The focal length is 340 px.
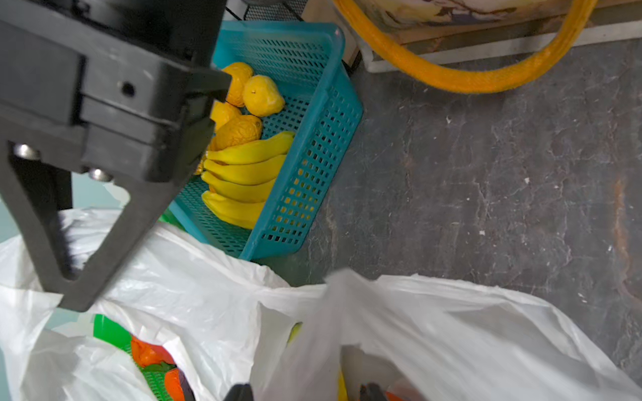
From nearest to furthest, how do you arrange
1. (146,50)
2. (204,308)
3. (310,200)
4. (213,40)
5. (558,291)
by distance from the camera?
(146,50) < (213,40) < (204,308) < (558,291) < (310,200)

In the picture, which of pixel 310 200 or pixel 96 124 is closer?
pixel 96 124

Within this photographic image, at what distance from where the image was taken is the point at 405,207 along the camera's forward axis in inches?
13.99

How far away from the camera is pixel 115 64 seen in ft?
0.257

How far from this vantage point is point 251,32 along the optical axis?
1.479 feet

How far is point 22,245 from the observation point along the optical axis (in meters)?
0.128

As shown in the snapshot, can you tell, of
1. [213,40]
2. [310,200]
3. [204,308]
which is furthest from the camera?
[310,200]

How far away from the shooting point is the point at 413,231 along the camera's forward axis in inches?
13.47

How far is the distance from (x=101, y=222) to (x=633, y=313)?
12.41 inches

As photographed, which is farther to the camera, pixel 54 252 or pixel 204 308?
pixel 204 308

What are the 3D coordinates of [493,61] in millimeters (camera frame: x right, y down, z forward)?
(166, -125, 339)

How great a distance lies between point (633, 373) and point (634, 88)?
188 millimetres

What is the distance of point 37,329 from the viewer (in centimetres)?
12.9

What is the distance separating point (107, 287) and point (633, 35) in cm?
38.3

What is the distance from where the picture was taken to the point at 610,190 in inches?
10.10

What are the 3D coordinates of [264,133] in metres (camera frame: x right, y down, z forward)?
(-0.091, -0.100, 0.540)

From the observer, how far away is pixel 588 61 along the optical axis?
287 millimetres

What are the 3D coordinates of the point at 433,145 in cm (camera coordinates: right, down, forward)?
(11.5, -5.2, 35.5)

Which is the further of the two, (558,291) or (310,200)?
(310,200)

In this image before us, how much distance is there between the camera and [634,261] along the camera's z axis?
23.7 cm

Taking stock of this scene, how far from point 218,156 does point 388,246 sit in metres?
0.284

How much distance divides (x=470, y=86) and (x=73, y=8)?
0.894 ft

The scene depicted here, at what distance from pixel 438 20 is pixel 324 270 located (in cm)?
26.1
